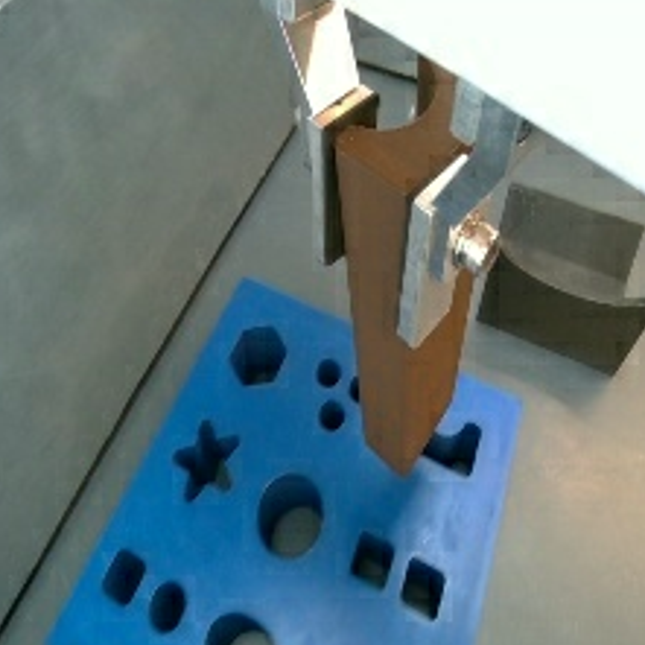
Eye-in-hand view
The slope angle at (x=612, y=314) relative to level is 89°.
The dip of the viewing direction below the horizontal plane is 52°.
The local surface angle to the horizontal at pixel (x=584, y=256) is 56°.
